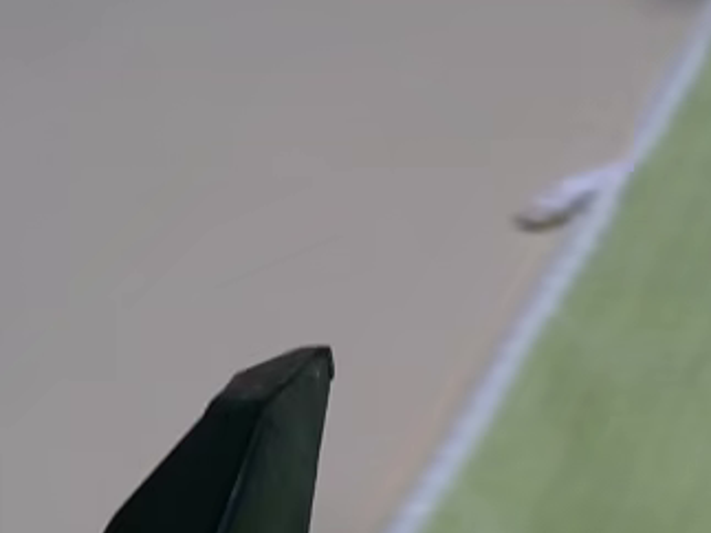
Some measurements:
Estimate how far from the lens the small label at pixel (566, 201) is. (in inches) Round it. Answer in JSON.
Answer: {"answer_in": 12}
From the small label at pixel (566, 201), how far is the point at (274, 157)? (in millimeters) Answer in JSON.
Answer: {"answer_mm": 122}
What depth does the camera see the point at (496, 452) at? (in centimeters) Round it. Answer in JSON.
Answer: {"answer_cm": 24}
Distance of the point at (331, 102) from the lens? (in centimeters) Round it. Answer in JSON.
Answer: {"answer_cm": 38}
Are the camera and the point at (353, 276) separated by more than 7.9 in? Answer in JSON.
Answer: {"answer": true}
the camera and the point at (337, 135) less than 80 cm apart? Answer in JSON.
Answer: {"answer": true}
